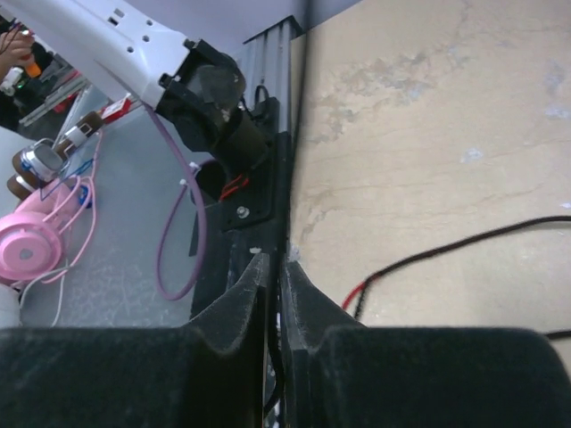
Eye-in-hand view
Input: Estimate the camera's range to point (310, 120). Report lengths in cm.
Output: Close to 48.0 cm.
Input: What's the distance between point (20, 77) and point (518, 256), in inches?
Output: About 66.5 in apart.
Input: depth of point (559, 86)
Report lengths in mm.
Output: That's 325 mm.
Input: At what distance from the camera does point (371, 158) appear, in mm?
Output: Around 395 mm.
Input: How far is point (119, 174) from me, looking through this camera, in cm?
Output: I'd say 67.1 cm.
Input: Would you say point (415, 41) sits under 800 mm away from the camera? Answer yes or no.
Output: yes
